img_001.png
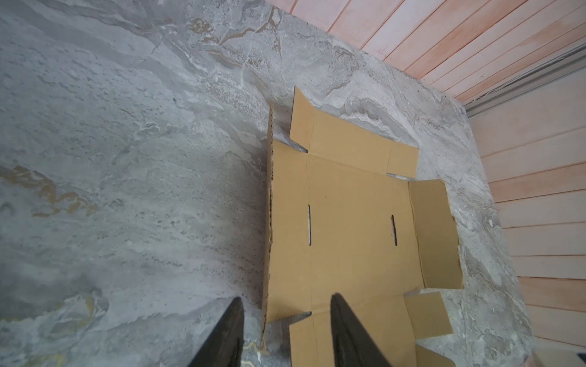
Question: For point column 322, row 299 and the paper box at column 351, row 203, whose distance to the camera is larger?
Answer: The paper box at column 351, row 203

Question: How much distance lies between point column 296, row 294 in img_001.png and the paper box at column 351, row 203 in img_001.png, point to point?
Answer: 119 mm

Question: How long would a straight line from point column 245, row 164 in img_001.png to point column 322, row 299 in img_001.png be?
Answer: 142 mm

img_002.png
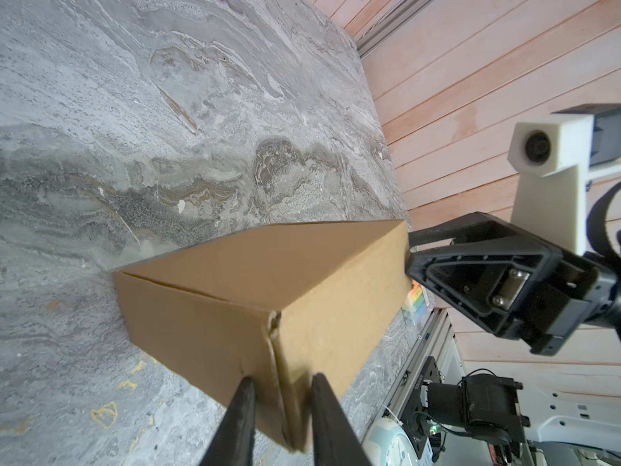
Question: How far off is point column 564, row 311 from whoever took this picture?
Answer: 179 mm

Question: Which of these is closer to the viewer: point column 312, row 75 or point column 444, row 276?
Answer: Point column 444, row 276

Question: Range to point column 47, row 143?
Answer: 163 mm

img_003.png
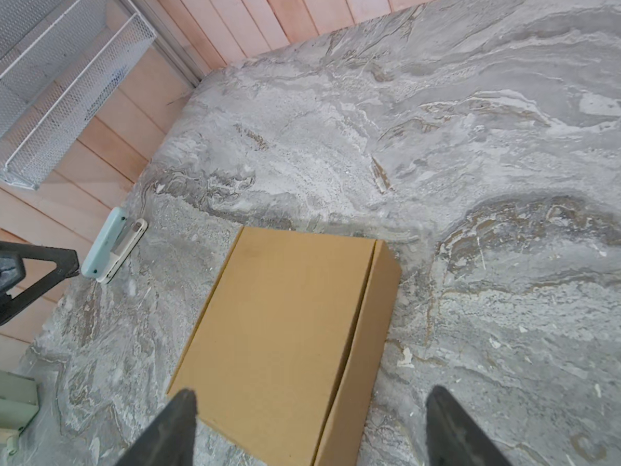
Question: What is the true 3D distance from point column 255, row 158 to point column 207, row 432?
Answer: 322 mm

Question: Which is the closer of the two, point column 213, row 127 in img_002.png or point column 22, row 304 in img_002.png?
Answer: Point column 22, row 304 in img_002.png

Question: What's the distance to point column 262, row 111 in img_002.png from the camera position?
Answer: 350 mm

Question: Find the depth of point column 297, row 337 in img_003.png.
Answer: 251 mm

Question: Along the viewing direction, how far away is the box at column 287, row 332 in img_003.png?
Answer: 257 mm

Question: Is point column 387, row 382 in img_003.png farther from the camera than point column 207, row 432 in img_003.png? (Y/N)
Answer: N

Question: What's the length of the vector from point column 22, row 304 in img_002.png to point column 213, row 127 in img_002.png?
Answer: 215 mm

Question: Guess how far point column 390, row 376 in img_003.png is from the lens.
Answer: 262 mm

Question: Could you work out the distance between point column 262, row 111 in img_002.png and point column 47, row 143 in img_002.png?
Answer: 239 mm

